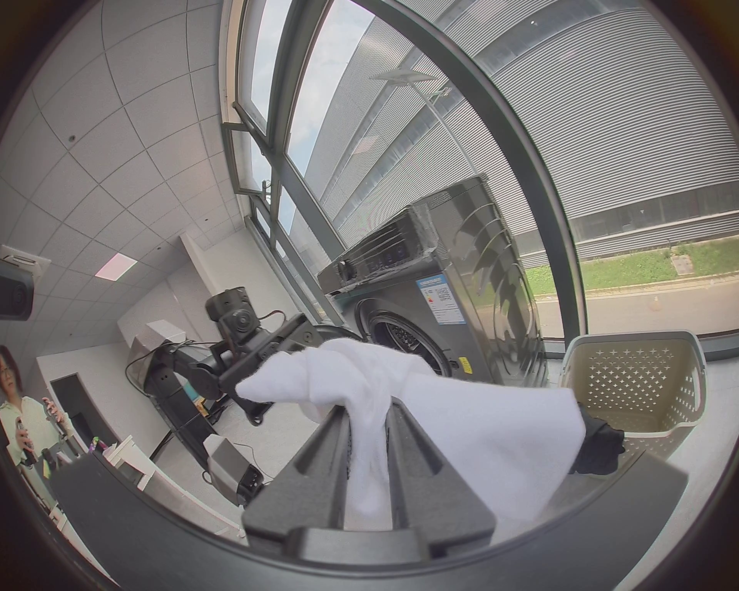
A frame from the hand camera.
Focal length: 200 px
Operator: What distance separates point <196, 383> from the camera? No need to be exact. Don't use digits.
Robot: eight inches
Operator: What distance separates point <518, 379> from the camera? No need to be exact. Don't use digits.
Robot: sixteen inches
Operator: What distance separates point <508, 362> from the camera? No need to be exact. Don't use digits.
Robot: sixteen inches
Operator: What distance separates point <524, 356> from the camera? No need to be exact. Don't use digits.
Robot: seventeen inches
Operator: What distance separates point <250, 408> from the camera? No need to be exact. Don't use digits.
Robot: six inches
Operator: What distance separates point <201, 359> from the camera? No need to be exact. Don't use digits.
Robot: nine inches
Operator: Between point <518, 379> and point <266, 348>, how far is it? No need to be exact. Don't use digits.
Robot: twenty-two inches
